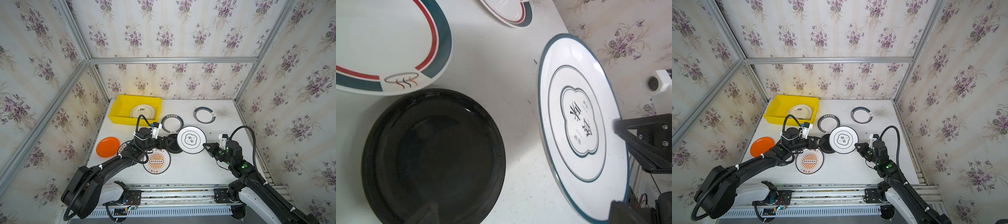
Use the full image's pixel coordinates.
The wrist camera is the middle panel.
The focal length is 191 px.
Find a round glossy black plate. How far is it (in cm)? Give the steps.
Location: (433, 163)
Opposite edges: (364, 146), (503, 180)
Size in the image = sqrt((503 - 364)^2 + (180 - 146)^2) = 143 px
Actual size ≈ 14.8 cm
Distance = focal length * actual size / size in the image = 191 * 14.8 / 143 = 19.8 cm
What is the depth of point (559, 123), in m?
0.176
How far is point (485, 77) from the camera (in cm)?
31.1
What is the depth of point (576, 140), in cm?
18.7
